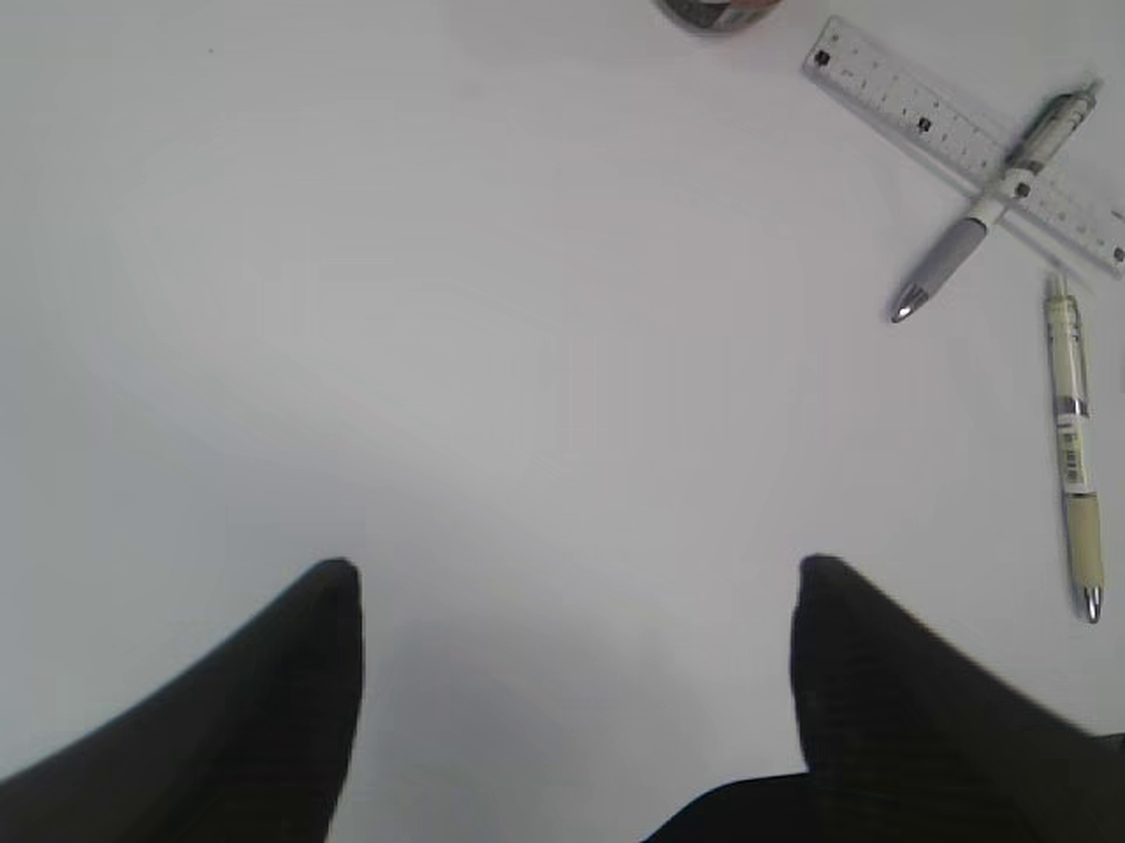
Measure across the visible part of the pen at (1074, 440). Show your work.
Physical size: about 14.2 cm
Edges: (1059, 276), (1091, 622)
Size in the image = sqrt((1091 - 1059)^2 + (622 - 276)^2) = 347 px
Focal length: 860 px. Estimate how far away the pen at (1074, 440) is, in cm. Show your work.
Distance = focal length * physical size / size in the image = 860 * 14.2 / 347 = 35.2 cm
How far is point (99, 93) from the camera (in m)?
0.281
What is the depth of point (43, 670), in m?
0.268
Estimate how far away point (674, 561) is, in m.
0.318
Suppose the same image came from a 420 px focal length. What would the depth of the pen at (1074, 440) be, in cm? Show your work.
Distance = focal length * physical size / size in the image = 420 * 14.2 / 347 = 17.2 cm
